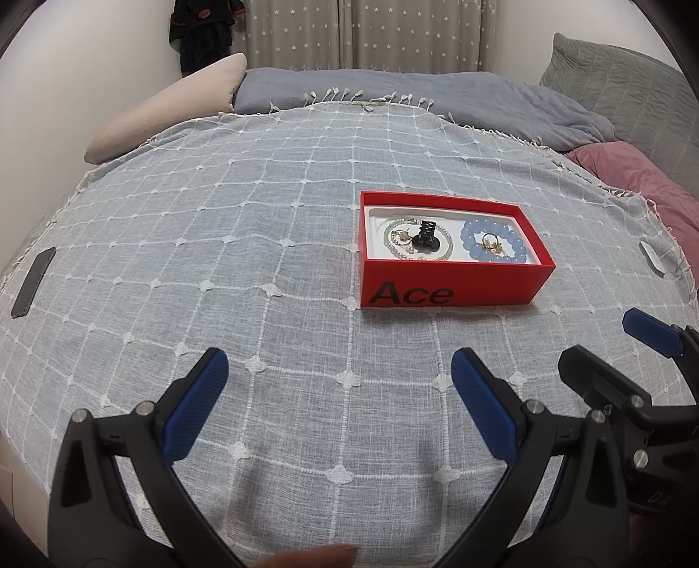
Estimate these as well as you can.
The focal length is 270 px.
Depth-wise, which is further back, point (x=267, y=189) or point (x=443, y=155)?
Point (x=443, y=155)
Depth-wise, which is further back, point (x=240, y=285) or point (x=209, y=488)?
Point (x=240, y=285)
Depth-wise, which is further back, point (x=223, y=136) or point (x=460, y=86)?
Point (x=460, y=86)
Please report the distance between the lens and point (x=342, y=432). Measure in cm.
Approximately 16cm
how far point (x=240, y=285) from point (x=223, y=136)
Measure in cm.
Approximately 50cm
